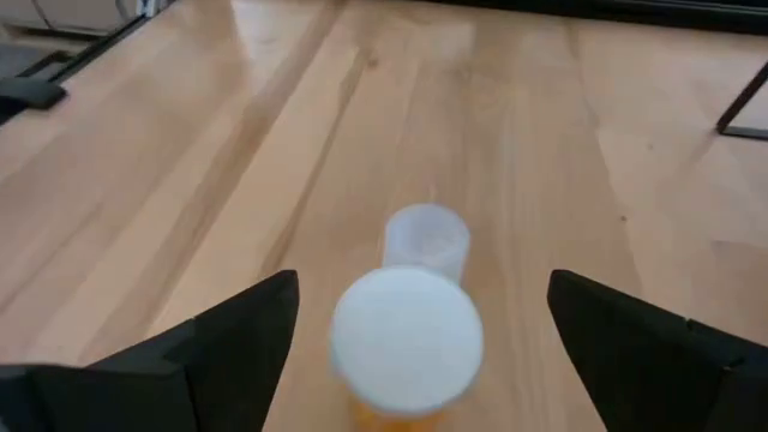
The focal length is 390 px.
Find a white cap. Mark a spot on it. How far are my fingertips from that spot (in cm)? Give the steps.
Where the fingertips would meet: pixel (423, 285), depth ≈ 10.9 cm
White cap: pixel (406, 325), depth ≈ 11.4 cm
Forward = object depth − fingertip depth = 11.4 − 10.9 = 0.5 cm
Right of the fingertips ≈ -0.5 cm
Down from the fingertips ≈ 1.3 cm
Straight-line distance = √(forward² + right² + down²) = √(0.5² + (-0.5)² + 1.3²) = 1.5 cm
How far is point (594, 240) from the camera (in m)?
0.22
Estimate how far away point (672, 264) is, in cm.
21.1
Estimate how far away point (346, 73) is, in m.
0.33
